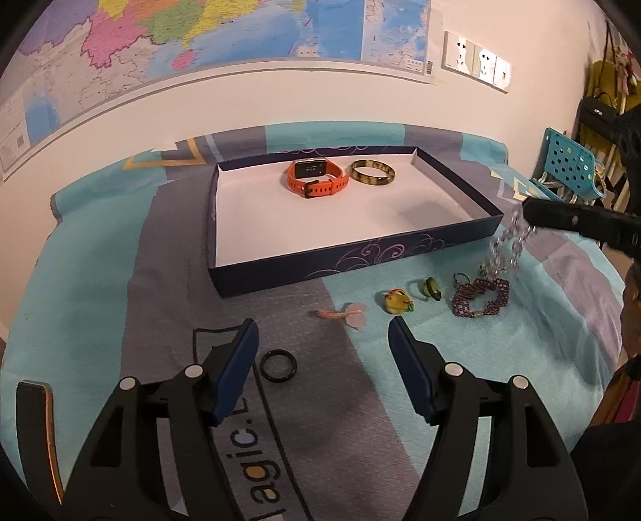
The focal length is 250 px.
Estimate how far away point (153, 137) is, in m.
0.285
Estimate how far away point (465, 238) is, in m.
0.220
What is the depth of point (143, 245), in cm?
20.3
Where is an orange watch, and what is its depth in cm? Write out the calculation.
Location: (305, 169)
Edges: (287, 181), (347, 174)
Span in the image = sqrt((347 - 287)^2 + (181 - 174)^2) = 60 px
Actual span: about 6.9 cm
Distance = focal length * actual span / span in the image = 250 * 6.9 / 60 = 28.8 cm
